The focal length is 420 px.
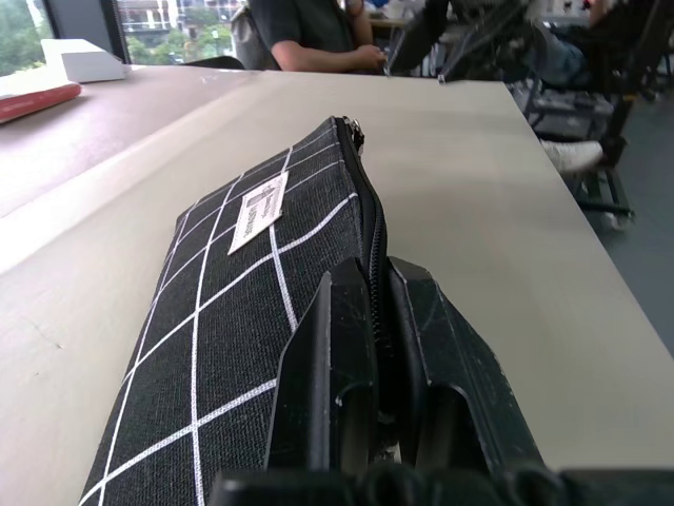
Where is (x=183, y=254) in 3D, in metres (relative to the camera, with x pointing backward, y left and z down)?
(-0.208, 0.075, -0.001)

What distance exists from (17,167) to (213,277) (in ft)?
0.91

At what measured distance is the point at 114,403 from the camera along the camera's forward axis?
6.02 inches

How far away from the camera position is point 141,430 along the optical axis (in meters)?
0.13

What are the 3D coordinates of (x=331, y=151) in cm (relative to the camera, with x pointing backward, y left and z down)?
(-17.8, 0.2, -4.4)

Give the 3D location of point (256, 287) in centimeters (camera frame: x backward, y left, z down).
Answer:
(-13.6, 2.5, 1.0)

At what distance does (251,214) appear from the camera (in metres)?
0.18

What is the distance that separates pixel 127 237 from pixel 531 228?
0.25 meters

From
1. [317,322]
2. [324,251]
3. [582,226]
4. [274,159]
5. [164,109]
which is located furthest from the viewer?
[164,109]

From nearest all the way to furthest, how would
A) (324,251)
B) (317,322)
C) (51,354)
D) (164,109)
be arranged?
(317,322), (324,251), (51,354), (164,109)

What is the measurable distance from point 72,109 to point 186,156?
219mm

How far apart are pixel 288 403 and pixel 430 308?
28mm

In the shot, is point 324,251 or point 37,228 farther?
point 37,228

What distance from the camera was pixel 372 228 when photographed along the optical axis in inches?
4.51

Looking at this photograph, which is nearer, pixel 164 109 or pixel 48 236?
pixel 48 236

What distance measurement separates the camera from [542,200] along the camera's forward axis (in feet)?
1.00

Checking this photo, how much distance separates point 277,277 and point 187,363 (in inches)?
1.56

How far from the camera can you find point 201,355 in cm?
13.1

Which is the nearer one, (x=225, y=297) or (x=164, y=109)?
(x=225, y=297)

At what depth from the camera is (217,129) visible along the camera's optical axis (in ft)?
1.37

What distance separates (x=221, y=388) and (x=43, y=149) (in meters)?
0.36

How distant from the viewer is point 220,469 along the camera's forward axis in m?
0.10

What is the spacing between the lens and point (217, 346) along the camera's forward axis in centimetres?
12.9
